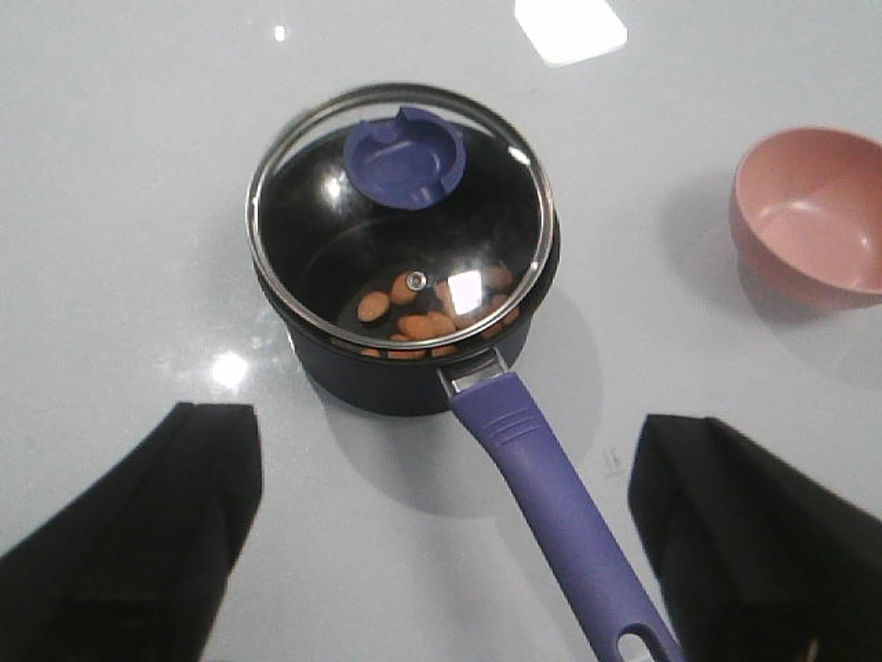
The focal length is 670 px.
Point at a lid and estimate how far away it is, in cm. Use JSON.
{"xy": [423, 162], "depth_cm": 33.9}
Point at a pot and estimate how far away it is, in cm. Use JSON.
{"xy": [443, 261], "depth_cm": 36.3}
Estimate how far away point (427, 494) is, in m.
0.39
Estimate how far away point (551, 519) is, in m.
0.28
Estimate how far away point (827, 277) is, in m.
0.46
